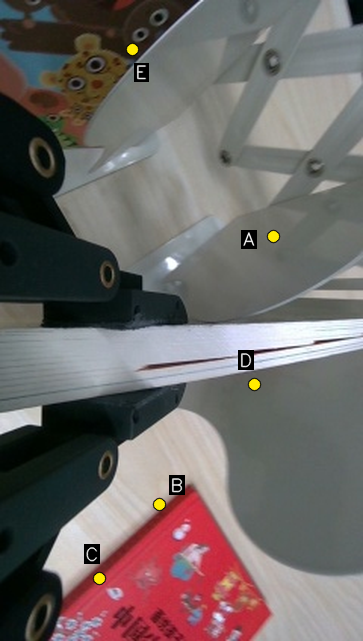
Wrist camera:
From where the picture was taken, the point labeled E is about 13.3 cm away.
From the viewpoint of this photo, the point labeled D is 18.4 cm away.
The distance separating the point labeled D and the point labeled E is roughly 16.7 cm.
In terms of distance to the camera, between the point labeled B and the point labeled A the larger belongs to the point labeled B.
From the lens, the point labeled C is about 22.4 cm away.
